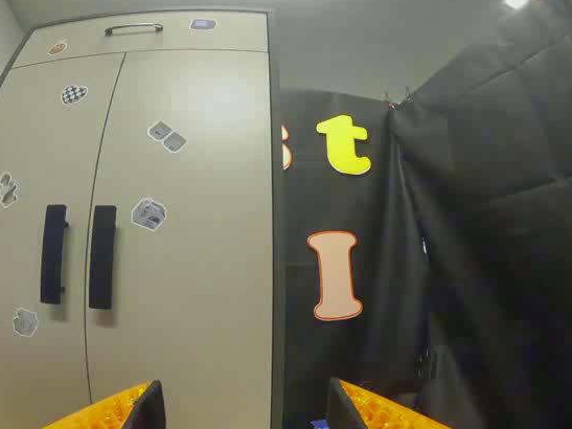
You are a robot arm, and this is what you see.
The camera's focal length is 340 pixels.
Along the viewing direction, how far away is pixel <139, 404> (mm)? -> around 110 mm
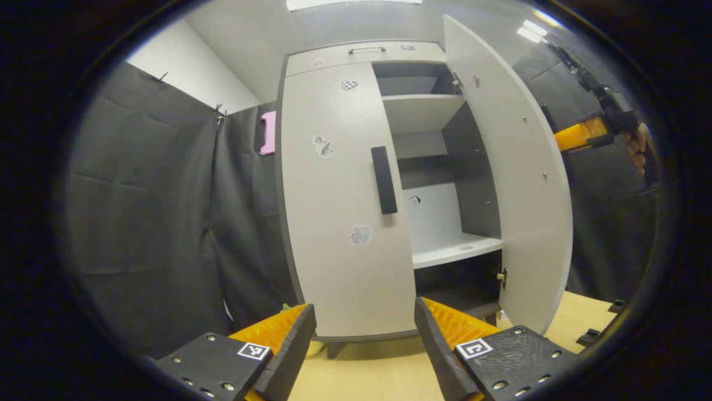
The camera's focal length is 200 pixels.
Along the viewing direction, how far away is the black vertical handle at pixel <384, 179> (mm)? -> around 414 mm
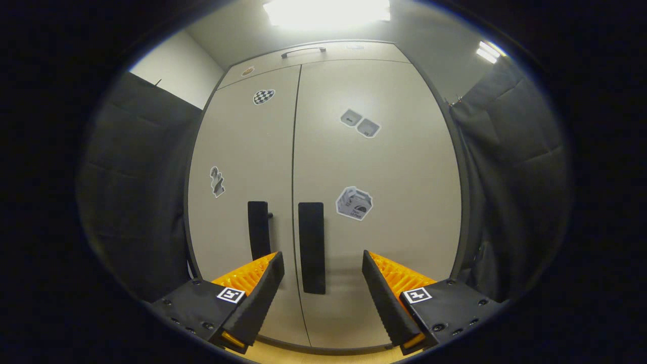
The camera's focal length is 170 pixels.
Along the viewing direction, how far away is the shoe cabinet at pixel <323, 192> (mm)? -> around 215 mm
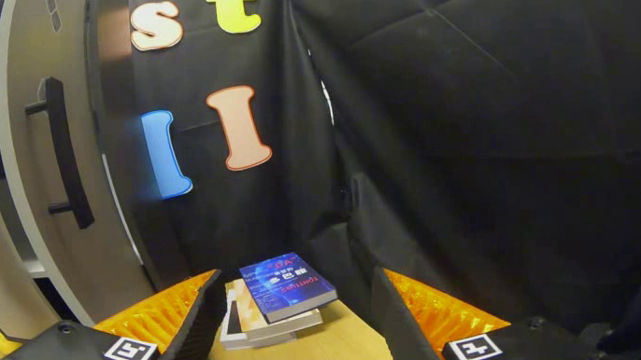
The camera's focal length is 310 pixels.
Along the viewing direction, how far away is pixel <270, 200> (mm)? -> around 1055 mm
